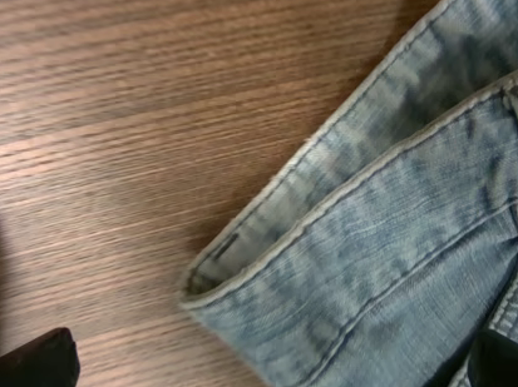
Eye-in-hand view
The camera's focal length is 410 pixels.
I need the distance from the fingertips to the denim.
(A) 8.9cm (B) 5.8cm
(A) 8.9cm
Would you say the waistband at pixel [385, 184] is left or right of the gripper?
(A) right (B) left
(A) right
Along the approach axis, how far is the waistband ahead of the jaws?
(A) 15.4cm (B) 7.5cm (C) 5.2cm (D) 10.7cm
(C) 5.2cm
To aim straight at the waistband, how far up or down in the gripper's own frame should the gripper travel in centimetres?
2.0cm up
